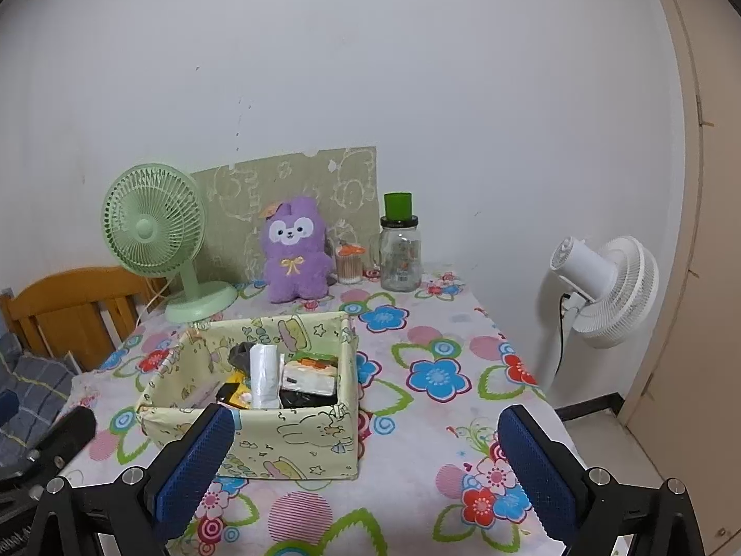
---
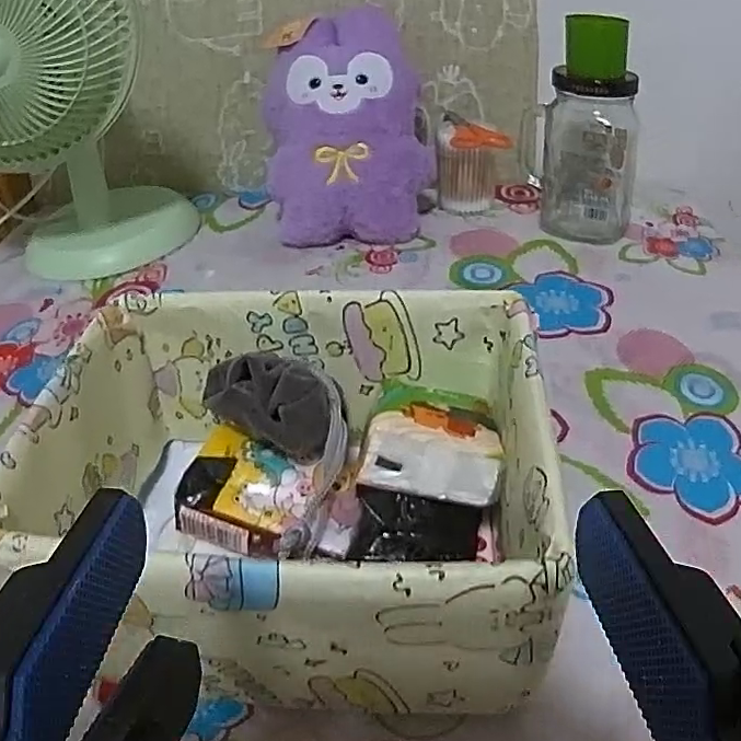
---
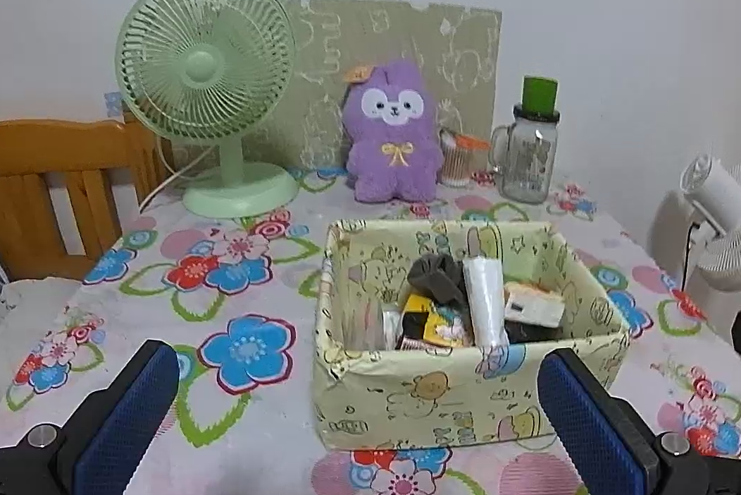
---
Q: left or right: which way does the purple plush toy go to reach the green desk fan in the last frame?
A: left
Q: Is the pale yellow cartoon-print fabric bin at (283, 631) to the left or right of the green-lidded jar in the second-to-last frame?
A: left
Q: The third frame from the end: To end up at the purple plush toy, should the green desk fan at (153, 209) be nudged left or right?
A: right
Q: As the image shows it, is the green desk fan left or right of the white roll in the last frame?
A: left
